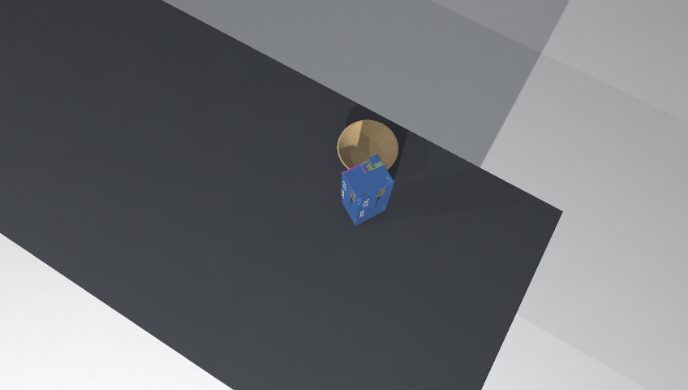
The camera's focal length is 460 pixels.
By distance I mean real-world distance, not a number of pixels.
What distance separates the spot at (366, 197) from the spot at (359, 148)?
20 centimeters.
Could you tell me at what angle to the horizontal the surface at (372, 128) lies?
58 degrees.
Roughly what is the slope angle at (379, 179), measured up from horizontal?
0 degrees.
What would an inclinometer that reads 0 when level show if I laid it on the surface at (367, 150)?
0 degrees.
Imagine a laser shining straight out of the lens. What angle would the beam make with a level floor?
72 degrees.
